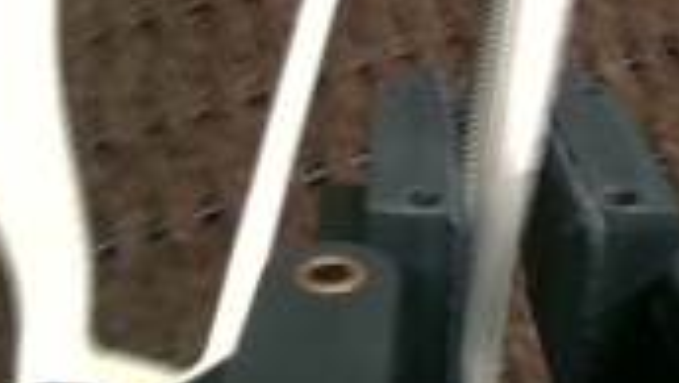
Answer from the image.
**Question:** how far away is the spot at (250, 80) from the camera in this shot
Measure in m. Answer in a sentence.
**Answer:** In camera coordinates, the spot at (250, 80) has a depth of 0.206 m.

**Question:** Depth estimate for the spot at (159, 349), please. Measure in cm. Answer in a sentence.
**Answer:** Looking through the camera, the spot at (159, 349) is about 19.1 cm away.

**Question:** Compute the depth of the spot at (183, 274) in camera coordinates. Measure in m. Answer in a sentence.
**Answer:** From the lens, the spot at (183, 274) is about 0.194 m away.

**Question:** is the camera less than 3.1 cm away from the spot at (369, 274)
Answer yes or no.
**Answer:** no

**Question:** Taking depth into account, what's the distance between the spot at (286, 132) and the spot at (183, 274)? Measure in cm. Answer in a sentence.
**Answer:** The distance separating the spot at (286, 132) and the spot at (183, 274) is roughly 3.9 cm.

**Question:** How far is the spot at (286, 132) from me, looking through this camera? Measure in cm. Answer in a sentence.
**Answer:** The estimated depth of the spot at (286, 132) from the camera is 20.3 cm.

